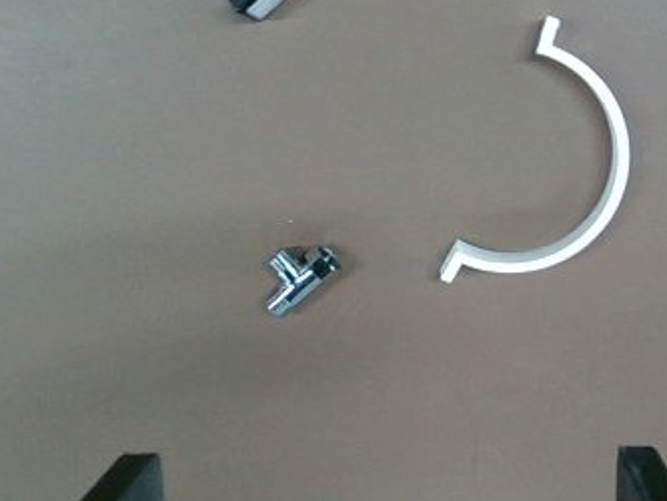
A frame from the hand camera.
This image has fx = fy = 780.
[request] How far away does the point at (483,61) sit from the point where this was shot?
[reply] roughly 52 centimeters
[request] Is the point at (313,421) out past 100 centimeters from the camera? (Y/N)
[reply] N
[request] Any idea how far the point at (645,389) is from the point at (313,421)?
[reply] roughly 25 centimeters
